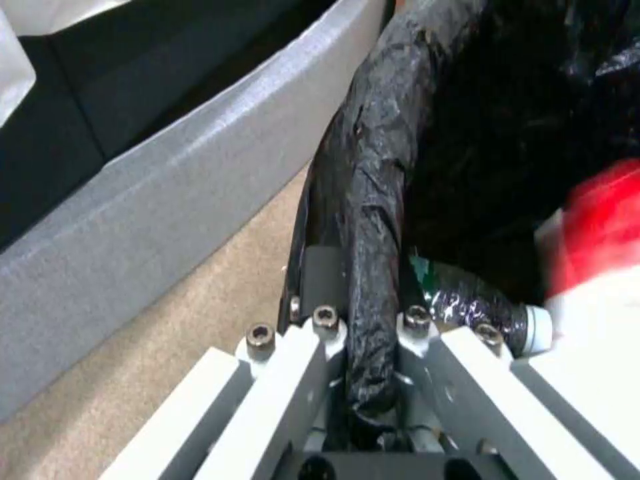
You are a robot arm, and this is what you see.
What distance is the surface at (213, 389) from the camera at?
Approx. 7.7 centimeters.
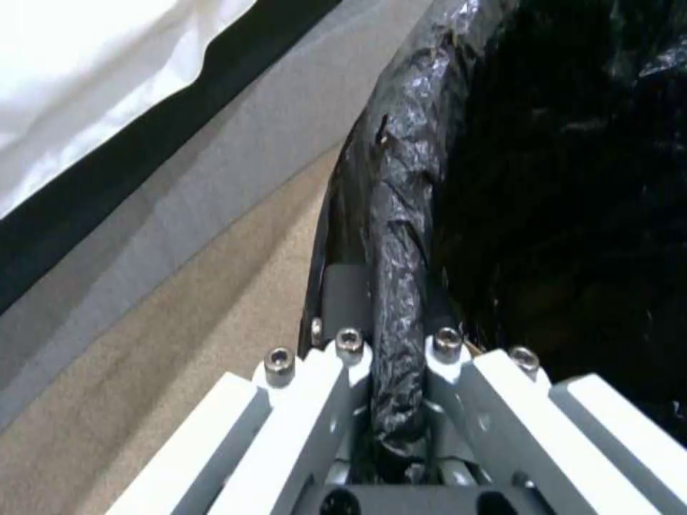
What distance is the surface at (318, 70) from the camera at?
Approx. 52.8 centimeters.
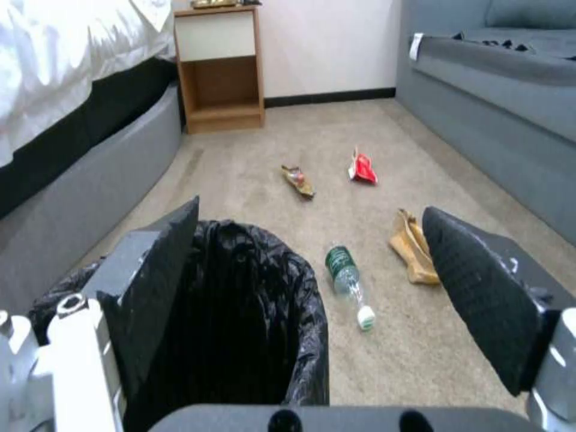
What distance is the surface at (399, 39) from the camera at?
Approx. 170.0 centimeters.
